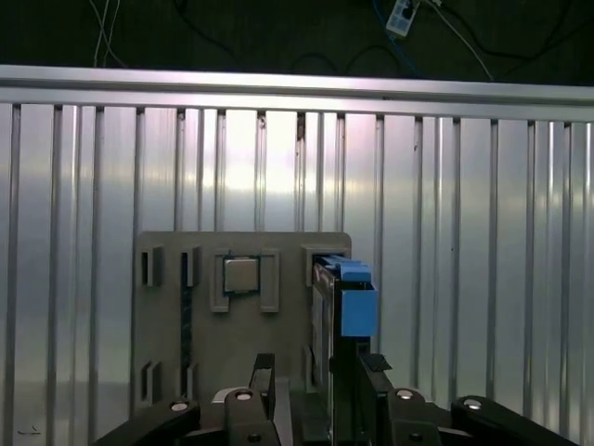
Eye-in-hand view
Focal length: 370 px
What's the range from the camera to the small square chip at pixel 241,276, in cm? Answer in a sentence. From the viewpoint of this photo, the small square chip at pixel 241,276 is 35 cm away.
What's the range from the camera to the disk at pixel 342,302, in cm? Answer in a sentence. From the viewpoint of this photo, the disk at pixel 342,302 is 21 cm away.
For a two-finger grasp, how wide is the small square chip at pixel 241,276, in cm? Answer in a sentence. The small square chip at pixel 241,276 is approximately 3 cm in width.
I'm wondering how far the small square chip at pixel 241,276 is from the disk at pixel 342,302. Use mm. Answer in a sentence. A straight line from the disk at pixel 342,302 to the small square chip at pixel 241,276 would be 160 mm long.
